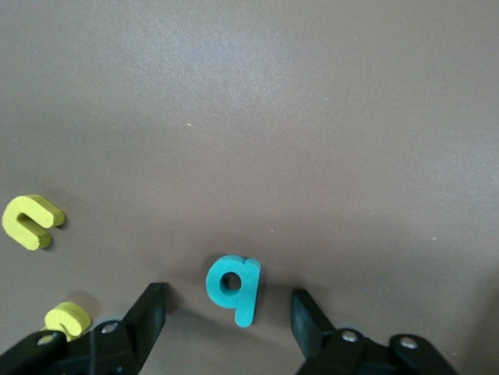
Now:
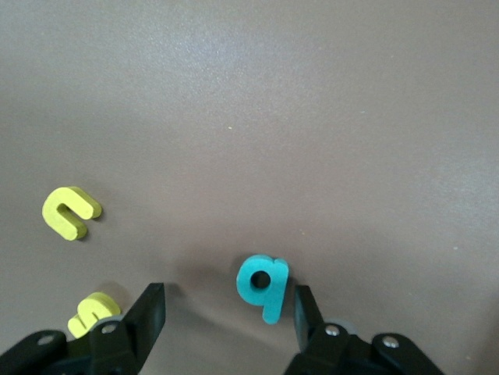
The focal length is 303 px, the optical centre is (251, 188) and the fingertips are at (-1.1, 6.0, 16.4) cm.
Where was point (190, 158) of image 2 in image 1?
[151, 159]
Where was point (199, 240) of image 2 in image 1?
[166, 243]
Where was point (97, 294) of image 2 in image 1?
[66, 303]
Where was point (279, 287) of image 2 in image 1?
[251, 289]
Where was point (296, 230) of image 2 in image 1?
[265, 227]
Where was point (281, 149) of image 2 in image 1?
[244, 144]
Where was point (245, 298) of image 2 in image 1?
[216, 302]
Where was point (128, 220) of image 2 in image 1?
[91, 226]
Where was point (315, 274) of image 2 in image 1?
[287, 273]
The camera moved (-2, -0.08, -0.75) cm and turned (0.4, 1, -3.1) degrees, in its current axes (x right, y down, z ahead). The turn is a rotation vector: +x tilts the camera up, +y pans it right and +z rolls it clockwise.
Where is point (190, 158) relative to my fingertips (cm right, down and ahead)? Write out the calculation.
In image 1: (151, 159)
Lens distortion: small
Without the rotation = (151, 159) rotated by (-0.4, -1, 3.1) degrees = (147, 155)
Parallax in x = 147 - 190 = -43 px
Pixels from centre = 147 - 251 = -104 px
Depth = (focal length * move right - pixels from centre * move ahead) / parallax = (303 * (-2) - (-104) * (-0.75)) / (-43) = (-606 - 78) / (-43) = -684 / (-43) = 15.9 cm
Right of the camera = (x - centre x) * depth / focal length = (190 - 251) * 15.9 / 303 = -3.2 cm
Down from the camera = (y - centre y) * depth / focal length = (158 - 188) * 15.9 / 303 = -1.6 cm
Offset = (right, down, depth) - fingertips = (-3.2, -1.6, 15.9) - (-1.1, 6.0, 16.4) = (-2.1, -7.6, -0.5) cm
Between the fingers? no
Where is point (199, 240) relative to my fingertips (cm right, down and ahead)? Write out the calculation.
In image 1: (166, 243)
Lens distortion: small
Without the rotation = (166, 243) rotated by (-0.4, -1, 3.1) degrees = (157, 241)
Parallax in x = 157 - 199 = -42 px
Pixels from centre = 157 - 251 = -94 px
Depth = (focal length * move right - pixels from centre * move ahead) / parallax = (303 * (-2) - (-94) * (-0.75)) / (-42) = (-606 - 70.5) / (-42) = -676.5 / (-42) = 16.1 cm
Right of the camera = (x - centre x) * depth / focal length = (199 - 251) * 16.1 / 303 = -2.8 cm
Down from the camera = (y - centre y) * depth / focal length = (240 - 188) * 16.1 / 303 = 2.8 cm
Offset = (right, down, depth) - fingertips = (-2.8, 2.8, 16.1) - (-1.1, 6.0, 16.4) = (-1.7, -3.2, -0.3) cm
Between the fingers? no
